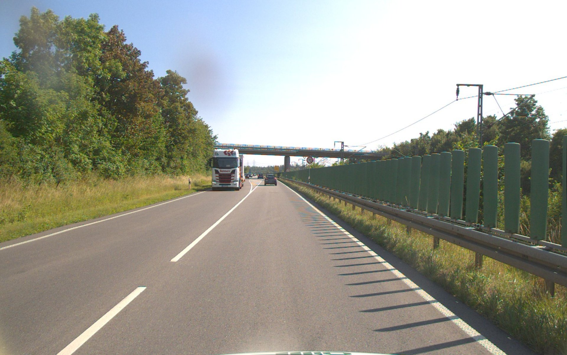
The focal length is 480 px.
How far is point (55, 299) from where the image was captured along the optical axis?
5.76 meters

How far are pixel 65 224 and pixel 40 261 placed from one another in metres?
6.23

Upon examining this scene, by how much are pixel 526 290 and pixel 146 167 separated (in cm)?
3692

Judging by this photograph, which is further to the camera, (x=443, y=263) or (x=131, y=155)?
(x=131, y=155)

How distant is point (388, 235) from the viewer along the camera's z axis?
1125 cm

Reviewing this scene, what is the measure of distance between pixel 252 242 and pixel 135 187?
70.3 ft

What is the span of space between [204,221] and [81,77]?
63.6ft

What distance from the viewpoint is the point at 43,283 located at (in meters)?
6.61

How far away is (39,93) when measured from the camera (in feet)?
68.0

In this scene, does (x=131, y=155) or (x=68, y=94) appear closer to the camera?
(x=68, y=94)

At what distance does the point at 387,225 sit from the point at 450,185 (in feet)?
13.7

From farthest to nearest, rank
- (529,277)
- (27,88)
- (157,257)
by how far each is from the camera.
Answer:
(27,88)
(157,257)
(529,277)

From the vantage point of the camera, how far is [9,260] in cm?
831

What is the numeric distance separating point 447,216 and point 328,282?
11.0 feet

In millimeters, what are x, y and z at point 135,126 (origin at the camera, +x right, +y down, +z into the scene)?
(-11428, -3414, 35678)

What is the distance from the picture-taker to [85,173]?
90.0 ft

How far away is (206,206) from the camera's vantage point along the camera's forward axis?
2213 cm

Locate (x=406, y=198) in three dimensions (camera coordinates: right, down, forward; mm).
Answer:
(2951, 566, 11916)

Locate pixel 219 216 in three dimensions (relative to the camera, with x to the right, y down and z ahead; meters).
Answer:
(-2.46, 1.44, 17.17)

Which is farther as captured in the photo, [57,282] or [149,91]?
[149,91]

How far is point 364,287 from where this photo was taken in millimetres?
6497

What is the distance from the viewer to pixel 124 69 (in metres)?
33.1

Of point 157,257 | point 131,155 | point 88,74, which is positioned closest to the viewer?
point 157,257
